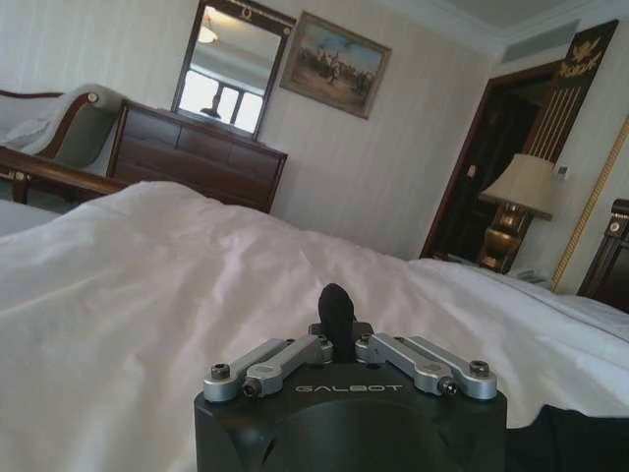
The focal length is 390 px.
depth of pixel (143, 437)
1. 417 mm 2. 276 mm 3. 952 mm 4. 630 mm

2.

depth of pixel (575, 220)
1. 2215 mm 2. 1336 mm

1.

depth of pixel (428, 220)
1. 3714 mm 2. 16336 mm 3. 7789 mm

1.

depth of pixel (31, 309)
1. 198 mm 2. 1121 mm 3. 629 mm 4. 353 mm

4.

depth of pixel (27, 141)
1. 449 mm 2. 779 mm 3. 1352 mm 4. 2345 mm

4.

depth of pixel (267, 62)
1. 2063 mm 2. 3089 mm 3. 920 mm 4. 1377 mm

2.

